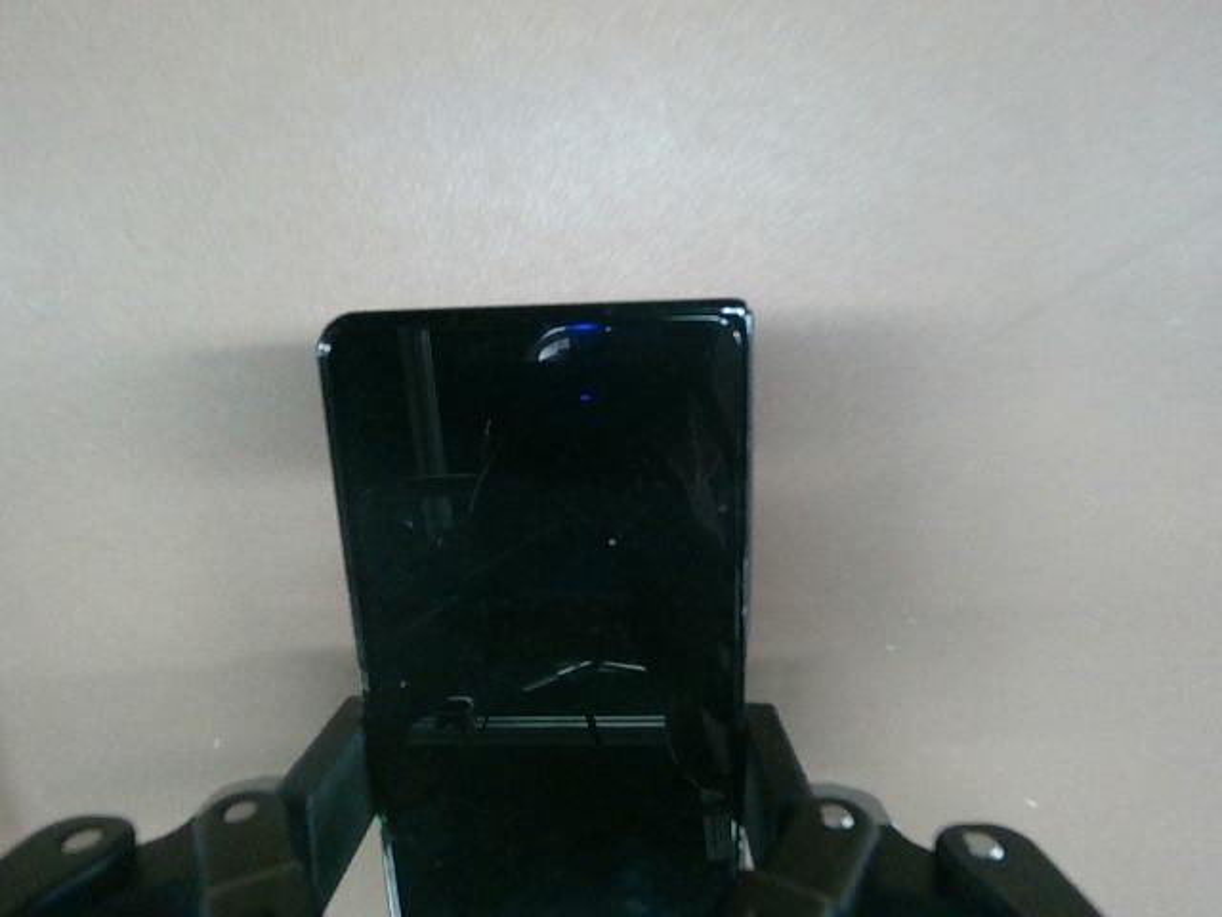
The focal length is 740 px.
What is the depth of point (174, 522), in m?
0.171
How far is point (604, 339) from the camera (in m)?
0.120
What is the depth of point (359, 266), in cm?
15.9
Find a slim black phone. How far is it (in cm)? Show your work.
Location: (541, 459)
Opposite edges: (354, 610), (745, 607)
Size in pixels = √((745 - 354)² + (610 - 607)²) = 391 px
True size ≈ 6.9 cm
Depth = focal length · true size / size in pixels = 740 · 6.9 / 391 = 13.1 cm
